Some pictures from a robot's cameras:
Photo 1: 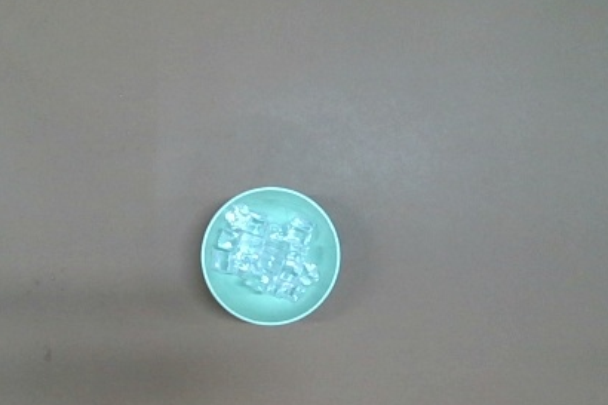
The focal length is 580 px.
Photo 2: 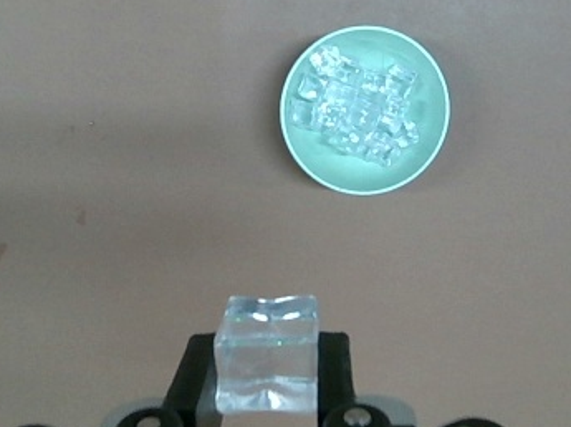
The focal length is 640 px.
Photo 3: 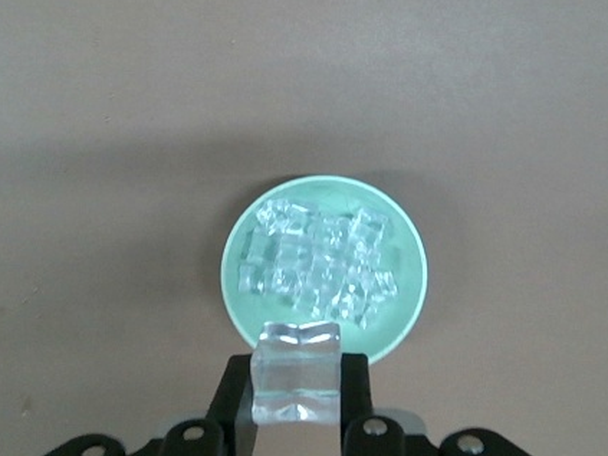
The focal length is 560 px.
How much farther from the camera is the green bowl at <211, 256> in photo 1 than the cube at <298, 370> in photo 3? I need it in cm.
43.1
